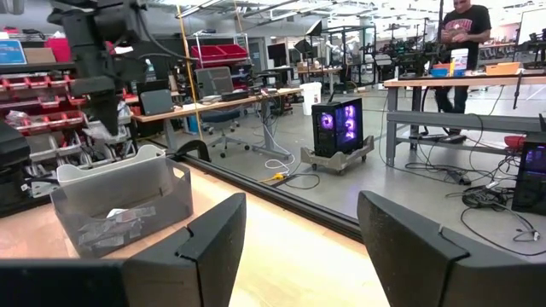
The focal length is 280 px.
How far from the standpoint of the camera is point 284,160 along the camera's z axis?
9.433ft

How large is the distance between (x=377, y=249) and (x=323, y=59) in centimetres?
484.4

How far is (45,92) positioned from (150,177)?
1.751 m

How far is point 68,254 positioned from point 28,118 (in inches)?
71.00

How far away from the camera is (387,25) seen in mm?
4366

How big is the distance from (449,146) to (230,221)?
245.2 centimetres

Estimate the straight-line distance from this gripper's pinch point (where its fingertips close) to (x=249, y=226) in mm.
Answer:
359

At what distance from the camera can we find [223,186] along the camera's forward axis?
0.622 metres

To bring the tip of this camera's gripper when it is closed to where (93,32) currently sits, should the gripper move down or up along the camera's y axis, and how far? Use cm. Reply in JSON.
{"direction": "up", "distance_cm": 21.8}

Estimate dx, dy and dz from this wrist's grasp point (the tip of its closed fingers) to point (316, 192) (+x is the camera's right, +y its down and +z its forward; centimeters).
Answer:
(31.8, 27.0, 203.0)

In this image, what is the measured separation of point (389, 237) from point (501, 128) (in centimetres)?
185.7

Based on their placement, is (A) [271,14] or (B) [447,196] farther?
(A) [271,14]

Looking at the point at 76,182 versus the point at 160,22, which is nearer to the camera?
the point at 76,182

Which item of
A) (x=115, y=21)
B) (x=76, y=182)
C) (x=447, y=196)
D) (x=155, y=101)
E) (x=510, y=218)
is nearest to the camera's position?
(x=115, y=21)

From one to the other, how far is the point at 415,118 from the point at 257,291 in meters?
1.860

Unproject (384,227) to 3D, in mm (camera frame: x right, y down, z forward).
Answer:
(34, 22, 84)

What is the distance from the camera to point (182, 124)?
419.2cm

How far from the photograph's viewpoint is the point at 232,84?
3176 mm

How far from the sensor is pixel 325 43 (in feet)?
14.756

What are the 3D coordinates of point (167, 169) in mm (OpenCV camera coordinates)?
(-223, 30, 581)

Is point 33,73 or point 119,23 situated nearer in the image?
point 119,23

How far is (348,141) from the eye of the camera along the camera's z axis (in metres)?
2.577

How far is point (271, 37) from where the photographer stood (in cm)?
477.0

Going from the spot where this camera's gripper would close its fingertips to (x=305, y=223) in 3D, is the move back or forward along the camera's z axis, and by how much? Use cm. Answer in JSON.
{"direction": "forward", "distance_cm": 32.6}

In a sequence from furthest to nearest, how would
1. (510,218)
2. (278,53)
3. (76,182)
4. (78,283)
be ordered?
1. (278,53)
2. (510,218)
3. (76,182)
4. (78,283)

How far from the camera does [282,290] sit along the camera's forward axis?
1.025ft

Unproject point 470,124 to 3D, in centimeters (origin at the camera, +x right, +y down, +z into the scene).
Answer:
(114.3, -18.0, 158.8)
